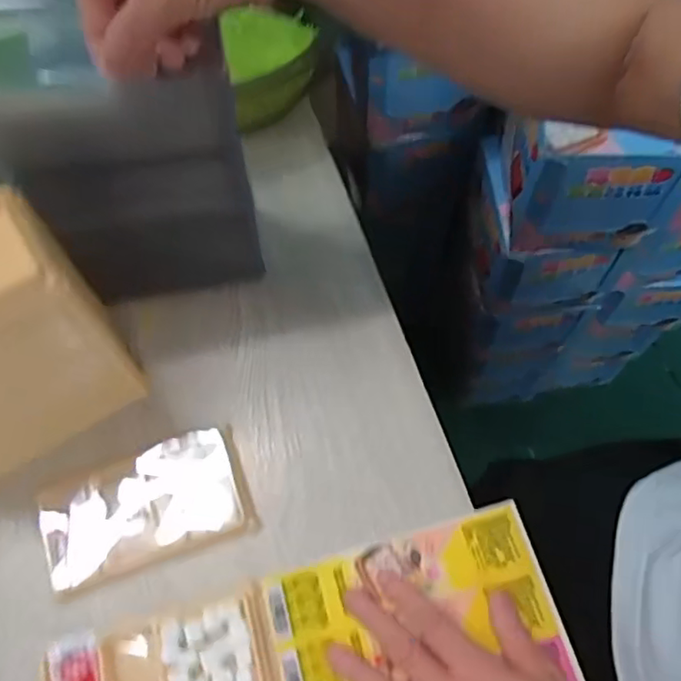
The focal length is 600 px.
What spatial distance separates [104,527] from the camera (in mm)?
397

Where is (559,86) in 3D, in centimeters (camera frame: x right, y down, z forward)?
(12.5, -14.3, 34.7)

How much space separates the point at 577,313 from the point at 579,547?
0.338 meters

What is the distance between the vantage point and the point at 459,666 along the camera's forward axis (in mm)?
325

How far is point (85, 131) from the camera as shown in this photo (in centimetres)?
33.6

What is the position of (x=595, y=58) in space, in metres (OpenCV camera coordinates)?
(0.139, -0.152, 0.331)

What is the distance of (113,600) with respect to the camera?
0.376m

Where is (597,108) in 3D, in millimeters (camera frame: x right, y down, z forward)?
(152, -136, 358)

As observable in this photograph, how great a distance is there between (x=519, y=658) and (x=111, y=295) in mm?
379

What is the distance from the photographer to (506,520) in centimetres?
38.6

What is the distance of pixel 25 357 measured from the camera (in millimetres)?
342

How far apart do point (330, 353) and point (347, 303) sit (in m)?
0.044

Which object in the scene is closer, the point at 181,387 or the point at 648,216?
the point at 181,387

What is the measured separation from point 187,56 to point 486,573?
34.8 centimetres

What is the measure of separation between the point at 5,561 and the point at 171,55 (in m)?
0.333

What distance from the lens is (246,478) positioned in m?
0.413

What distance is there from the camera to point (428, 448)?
16.31 inches

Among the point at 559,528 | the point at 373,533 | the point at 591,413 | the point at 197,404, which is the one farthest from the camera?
the point at 591,413

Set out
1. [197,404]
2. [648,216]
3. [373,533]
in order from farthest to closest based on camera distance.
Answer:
[648,216] > [197,404] > [373,533]

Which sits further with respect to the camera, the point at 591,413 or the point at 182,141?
the point at 591,413

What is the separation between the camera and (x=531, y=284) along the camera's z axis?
687 mm

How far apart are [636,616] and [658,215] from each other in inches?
15.19
